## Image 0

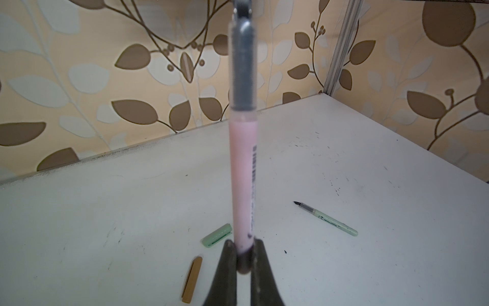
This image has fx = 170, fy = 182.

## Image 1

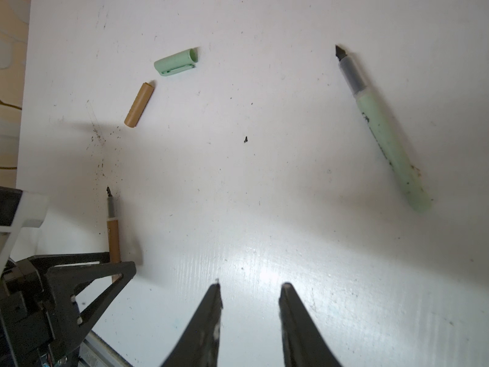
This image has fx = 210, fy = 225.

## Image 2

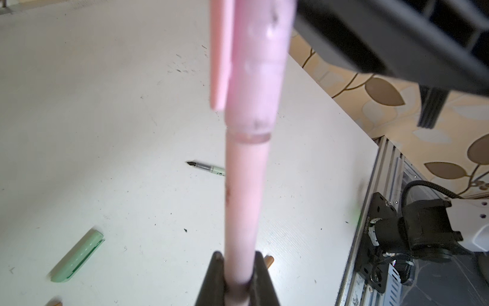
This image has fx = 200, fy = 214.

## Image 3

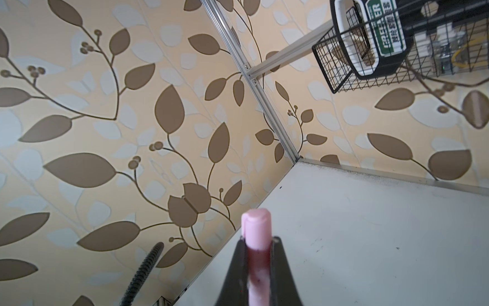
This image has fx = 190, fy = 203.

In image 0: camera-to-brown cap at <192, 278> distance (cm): 27.1
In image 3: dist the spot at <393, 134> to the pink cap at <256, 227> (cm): 53.8
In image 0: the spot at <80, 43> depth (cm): 37.0
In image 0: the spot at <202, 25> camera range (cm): 44.9
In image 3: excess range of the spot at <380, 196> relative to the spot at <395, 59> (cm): 25.6
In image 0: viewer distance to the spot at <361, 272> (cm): 28.2
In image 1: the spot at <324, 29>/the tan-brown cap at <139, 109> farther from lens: tan-brown cap at <139, 109>
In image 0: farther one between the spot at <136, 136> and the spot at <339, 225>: spot at <136, 136>
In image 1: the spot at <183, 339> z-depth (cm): 6.8
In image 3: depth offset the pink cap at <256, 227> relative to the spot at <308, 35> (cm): -35.9
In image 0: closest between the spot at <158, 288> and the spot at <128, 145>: spot at <158, 288>
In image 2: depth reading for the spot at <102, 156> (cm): 28.7
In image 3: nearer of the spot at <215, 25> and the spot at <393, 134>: spot at <393, 134>
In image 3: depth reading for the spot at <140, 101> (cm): 62.3
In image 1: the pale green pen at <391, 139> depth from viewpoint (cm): 13.2
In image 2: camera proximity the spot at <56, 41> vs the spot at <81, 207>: spot at <81, 207>
